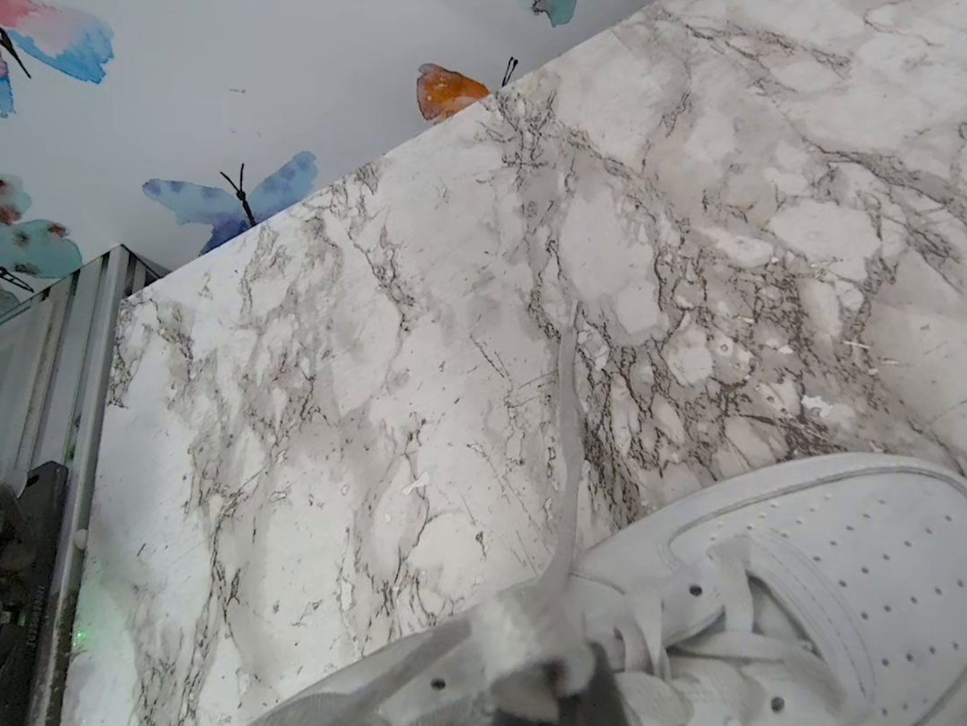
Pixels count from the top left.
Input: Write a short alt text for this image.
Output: A white lace-up shoe with small perforations lies on a marbled surface, seen from close above.
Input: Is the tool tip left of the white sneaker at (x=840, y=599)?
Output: Yep
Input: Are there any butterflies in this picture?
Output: Yes, there are colourful butterflies on the white background near the top left.
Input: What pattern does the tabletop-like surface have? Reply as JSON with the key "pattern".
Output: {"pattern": "marble veining"}
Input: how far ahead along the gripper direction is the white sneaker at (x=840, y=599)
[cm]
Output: 5.9 cm
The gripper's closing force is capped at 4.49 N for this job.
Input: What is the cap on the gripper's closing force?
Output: 4.49 N
